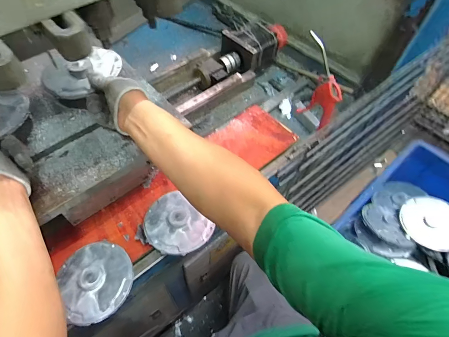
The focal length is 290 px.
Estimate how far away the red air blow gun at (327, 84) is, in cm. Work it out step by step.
Edges: (312, 30), (300, 113)
Physical size ≈ 17.1 cm
Size in the image = sqrt((312 - 300)^2 + (113 - 30)^2) = 84 px
Distance from the camera = focal length * physical size / size in the image = 290 * 17.1 / 84 = 59.0 cm
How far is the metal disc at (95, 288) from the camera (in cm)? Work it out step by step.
Edges: (95, 242), (95, 323)
Physical size ≈ 14.7 cm
Size in the image = 323 - 242 = 81 px
Distance from the camera = focal length * physical size / size in the image = 290 * 14.7 / 81 = 52.6 cm
